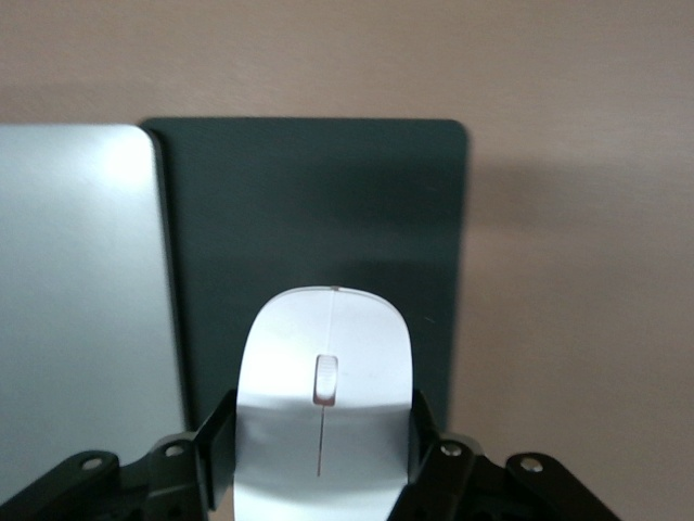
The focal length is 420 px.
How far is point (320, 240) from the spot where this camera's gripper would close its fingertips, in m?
0.089

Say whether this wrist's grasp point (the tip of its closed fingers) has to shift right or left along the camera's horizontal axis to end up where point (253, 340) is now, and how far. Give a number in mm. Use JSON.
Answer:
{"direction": "left", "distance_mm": 21}

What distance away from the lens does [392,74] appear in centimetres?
19.7

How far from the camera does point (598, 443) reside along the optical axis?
0.796 feet

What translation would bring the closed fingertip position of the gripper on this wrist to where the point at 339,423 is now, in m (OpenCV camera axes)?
(0.007, -0.014, -0.036)

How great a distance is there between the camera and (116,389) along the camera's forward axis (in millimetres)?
223

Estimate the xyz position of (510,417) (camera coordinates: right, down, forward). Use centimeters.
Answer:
(9.1, 8.7, 23.9)

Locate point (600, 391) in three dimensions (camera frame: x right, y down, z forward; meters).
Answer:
(0.141, 0.071, 0.235)

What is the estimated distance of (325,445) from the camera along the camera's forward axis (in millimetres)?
127

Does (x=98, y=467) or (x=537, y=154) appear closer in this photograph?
(x=98, y=467)

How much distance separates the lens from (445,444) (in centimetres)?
11.8

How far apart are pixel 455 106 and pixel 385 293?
98mm

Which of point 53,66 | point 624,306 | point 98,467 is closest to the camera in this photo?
point 98,467

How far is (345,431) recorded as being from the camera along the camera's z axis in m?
0.128

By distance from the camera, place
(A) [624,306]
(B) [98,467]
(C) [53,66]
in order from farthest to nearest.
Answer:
(A) [624,306] → (C) [53,66] → (B) [98,467]

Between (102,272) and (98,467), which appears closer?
(98,467)

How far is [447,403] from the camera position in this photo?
9.29 inches

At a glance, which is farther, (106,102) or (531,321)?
(531,321)

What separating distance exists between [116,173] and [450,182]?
15.9 cm

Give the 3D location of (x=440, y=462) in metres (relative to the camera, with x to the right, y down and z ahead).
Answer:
(0.023, 0.051, 0.108)

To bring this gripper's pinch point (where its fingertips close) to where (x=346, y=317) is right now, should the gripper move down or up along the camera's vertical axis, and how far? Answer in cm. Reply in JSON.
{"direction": "up", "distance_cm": 4.5}

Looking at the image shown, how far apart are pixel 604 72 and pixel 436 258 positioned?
11.8 cm

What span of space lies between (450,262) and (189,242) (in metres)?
0.134

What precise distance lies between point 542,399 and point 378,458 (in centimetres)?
14.7

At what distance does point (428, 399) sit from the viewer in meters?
0.235

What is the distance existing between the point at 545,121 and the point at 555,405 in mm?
155

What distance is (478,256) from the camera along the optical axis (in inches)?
8.54
